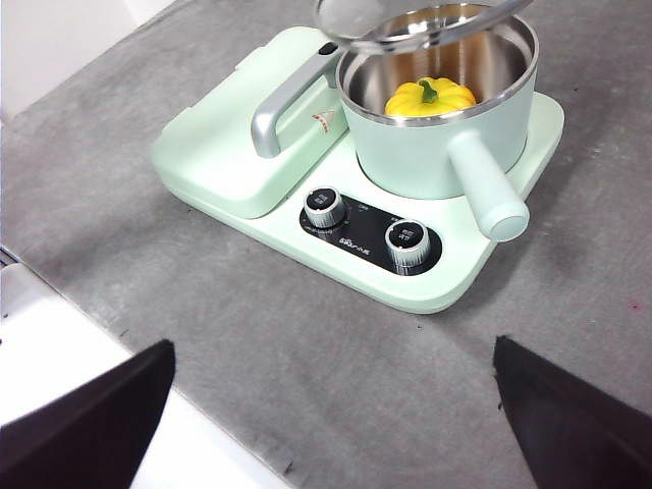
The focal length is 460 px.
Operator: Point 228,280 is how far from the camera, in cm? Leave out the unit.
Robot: 46.1
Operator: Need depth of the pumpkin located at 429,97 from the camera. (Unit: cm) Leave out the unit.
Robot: 38.8
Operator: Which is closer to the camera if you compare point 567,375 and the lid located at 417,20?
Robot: point 567,375
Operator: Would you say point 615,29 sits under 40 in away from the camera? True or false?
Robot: True
